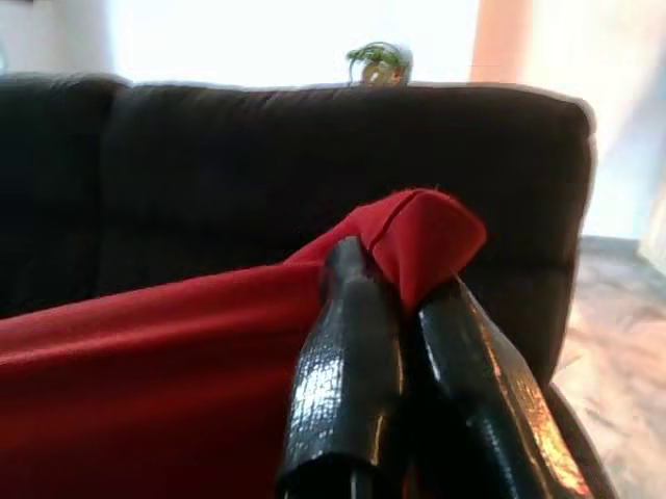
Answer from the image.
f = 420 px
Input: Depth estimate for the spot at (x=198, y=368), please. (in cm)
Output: 9.4 centimeters.
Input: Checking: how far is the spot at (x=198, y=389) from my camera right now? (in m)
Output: 0.091 meters.
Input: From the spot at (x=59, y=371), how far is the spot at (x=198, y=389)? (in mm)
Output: 35 millimeters.
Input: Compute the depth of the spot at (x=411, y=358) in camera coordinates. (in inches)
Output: 2.4 inches.
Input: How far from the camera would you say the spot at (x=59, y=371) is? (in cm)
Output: 9.8 centimeters.
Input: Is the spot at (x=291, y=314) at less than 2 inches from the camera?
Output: No.
